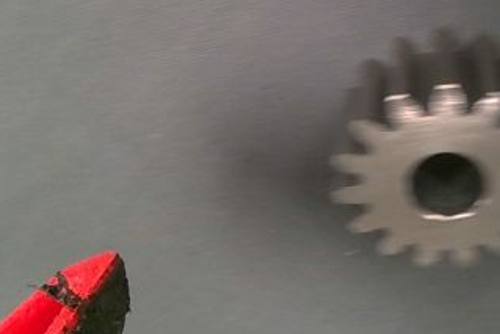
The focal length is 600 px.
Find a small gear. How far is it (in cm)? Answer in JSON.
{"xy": [463, 123], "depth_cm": 10.6}
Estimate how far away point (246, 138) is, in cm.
14.3
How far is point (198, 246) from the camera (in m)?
0.162
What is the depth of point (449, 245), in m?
0.121
